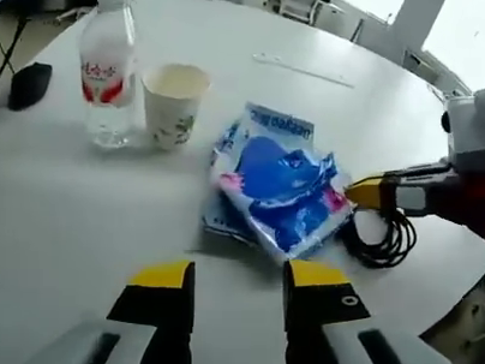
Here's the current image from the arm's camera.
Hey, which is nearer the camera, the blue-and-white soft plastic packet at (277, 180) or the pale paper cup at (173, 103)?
pale paper cup
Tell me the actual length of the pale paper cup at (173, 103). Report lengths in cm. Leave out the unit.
9.0
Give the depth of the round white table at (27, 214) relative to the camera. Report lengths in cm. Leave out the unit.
16.7
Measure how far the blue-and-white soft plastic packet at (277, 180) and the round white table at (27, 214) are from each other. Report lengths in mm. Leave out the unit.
253
